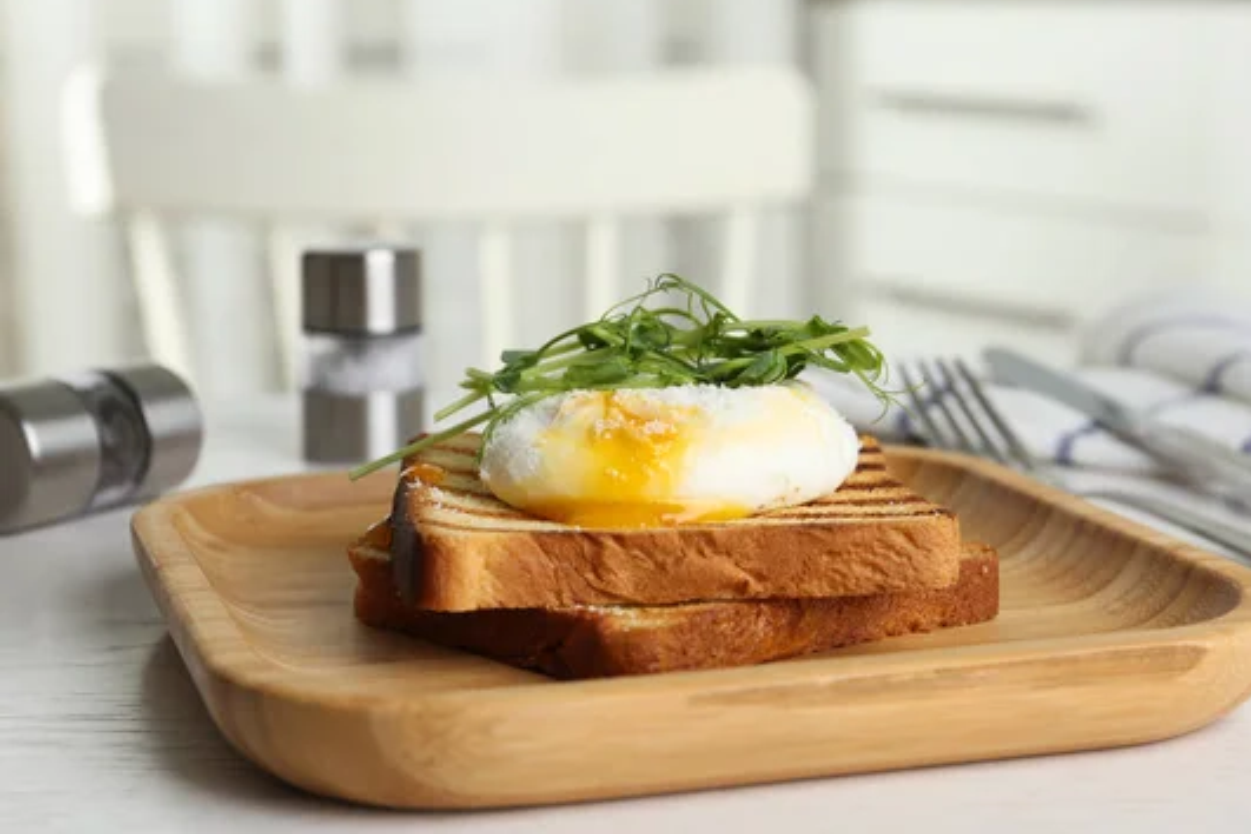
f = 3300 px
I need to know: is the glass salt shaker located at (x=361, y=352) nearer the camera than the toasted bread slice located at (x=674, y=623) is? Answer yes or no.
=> no
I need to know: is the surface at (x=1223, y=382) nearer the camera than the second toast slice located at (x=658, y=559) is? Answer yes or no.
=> no
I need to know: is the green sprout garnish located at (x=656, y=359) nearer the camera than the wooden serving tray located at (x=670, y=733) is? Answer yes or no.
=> no
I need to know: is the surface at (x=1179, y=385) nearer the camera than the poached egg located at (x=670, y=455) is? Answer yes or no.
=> no
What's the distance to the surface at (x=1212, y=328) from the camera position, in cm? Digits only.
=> 106.3
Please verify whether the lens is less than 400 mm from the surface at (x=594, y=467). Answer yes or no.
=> no
